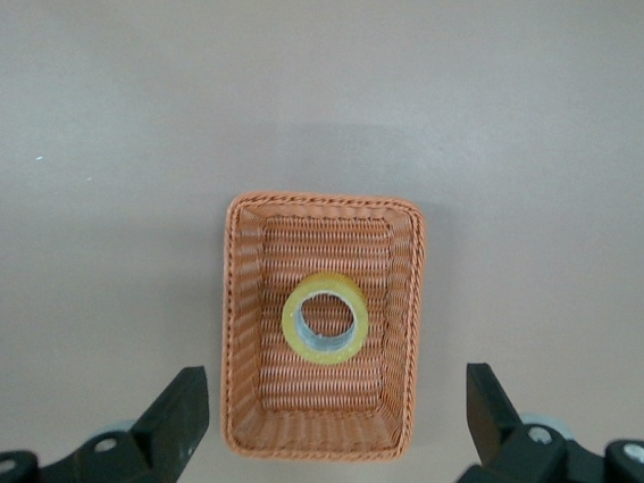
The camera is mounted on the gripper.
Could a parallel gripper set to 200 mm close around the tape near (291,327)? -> Yes.
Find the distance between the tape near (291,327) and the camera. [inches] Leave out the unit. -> 21.8
